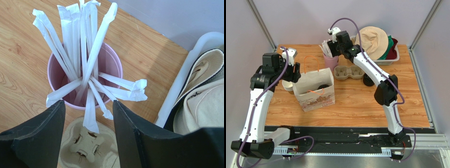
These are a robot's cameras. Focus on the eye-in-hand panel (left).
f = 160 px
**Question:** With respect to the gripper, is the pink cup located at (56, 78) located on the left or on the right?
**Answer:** Left.

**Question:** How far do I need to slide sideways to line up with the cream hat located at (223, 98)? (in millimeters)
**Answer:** 182 millimeters right.

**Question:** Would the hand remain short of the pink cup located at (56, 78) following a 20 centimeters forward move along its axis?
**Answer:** Nope.

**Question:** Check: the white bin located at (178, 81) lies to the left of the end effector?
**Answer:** Nope.

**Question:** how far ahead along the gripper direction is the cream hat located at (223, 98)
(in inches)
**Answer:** Around 1.6 inches.

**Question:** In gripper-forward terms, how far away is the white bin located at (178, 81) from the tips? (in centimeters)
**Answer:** Around 10.0 centimeters.

